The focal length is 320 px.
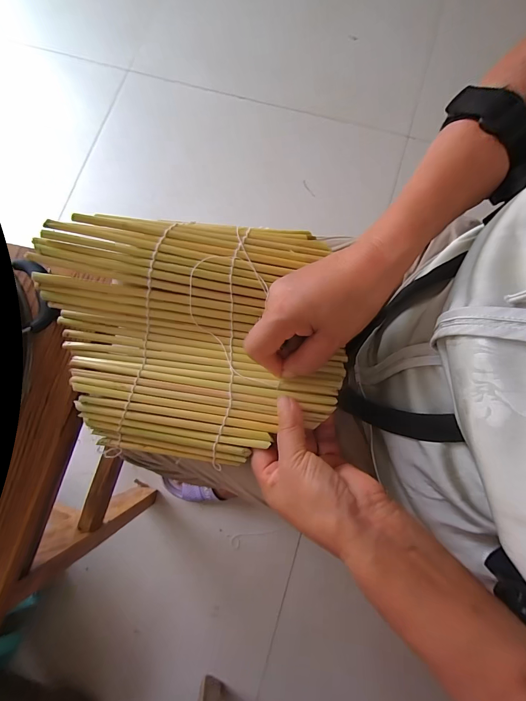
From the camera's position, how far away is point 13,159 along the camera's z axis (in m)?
1.247

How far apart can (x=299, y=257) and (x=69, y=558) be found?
462mm

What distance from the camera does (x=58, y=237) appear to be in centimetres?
28.6

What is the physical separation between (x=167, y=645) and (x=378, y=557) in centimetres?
70.5

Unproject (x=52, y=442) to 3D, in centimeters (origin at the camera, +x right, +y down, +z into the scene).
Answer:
(-21.1, 9.3, 32.6)

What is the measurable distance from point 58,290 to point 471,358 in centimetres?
33.6

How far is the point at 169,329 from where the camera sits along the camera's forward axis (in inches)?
12.25

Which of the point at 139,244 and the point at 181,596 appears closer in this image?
the point at 139,244

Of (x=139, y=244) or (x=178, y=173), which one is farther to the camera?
(x=178, y=173)

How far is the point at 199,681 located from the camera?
0.648 metres

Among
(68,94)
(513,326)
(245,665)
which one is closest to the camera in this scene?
(513,326)

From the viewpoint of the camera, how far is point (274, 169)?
854 millimetres

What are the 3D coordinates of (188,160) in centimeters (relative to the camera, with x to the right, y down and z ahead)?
(-19.8, -50.6, 86.3)

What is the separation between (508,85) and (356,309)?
182mm

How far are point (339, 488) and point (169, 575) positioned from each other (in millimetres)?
661

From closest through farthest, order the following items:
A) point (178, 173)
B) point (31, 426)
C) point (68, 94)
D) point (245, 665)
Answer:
point (31, 426) < point (245, 665) < point (178, 173) < point (68, 94)

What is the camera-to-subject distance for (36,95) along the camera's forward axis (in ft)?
3.645

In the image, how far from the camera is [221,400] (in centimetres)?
28.1

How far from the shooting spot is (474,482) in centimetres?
23.5

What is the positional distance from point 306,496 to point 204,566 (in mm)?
625

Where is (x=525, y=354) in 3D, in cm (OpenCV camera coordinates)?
(14.0, 0.2, 17.4)

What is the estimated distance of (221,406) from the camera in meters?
0.280

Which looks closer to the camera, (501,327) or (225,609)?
(501,327)
